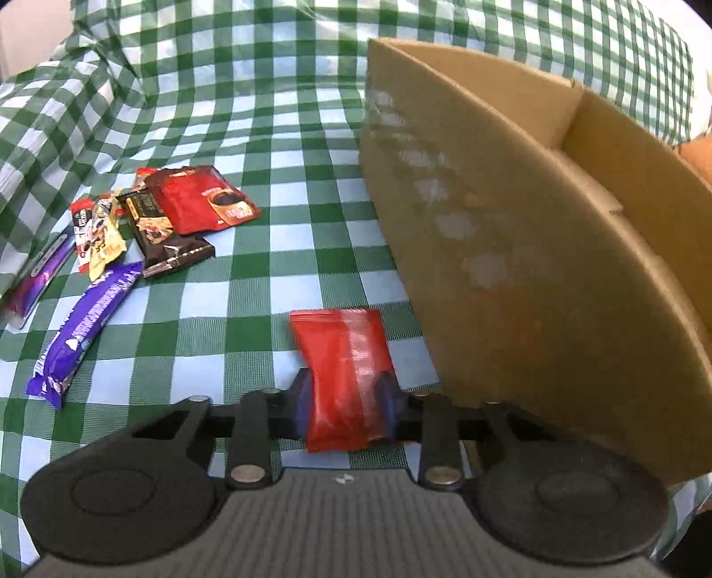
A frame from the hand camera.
**Tell me the distance from the viewpoint to the red coffee sachet @ (x=200, y=200).**
24.8 cm

**From where this photo was taken, how far away is the red snack packet @ (x=341, y=351)?**
15.1 cm

**I need to know: is the dark packet @ (x=165, y=236) nearer the camera than the green checked cloth @ (x=267, y=134) is?**
yes

**From the camera, how far is the purple bar @ (x=85, y=320)?**
16.2 cm

**Say the depth of the cardboard box @ (x=512, y=249).**
10.6 cm

**Based on this photo, what's the distance between the red snack packet @ (x=341, y=351) and the dark packet @ (x=165, y=236)?**
16.2 cm

